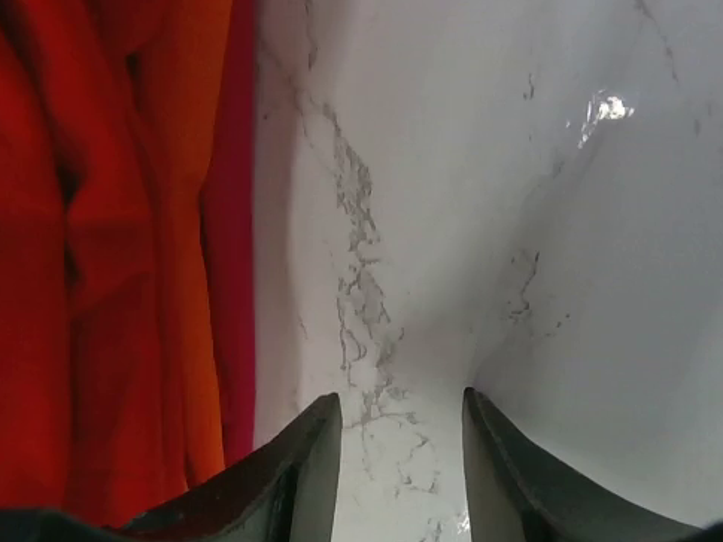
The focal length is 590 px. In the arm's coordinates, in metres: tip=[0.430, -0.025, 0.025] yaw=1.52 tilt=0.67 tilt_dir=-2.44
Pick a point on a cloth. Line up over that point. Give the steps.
Cloth: at (227, 195)
Where the gripper would land: (420, 389)
Error right in the image ~ -0.051 m
Error up in the image ~ 0.049 m
Image right, in the arm's axes = (cos(yaw), sin(yaw)) = (cos(1.52), sin(1.52)) = (0.051, 0.999)
Image up, in the arm's axes = (-sin(yaw), cos(yaw)) = (-0.999, 0.051)
Move = error right * image right + error up * image up = -0.051 * (0.051, 0.999) + 0.049 * (-0.999, 0.051) = (-0.052, -0.048) m
Target = tip + move = (0.430, -0.025) + (-0.052, -0.048) = (0.378, -0.073) m
Length of the move = sqrt((-0.052)**2 + (-0.048)**2) = 0.071 m
Lined up to begin with (within 0.02 m)? 0.071 >= 0.02, so no
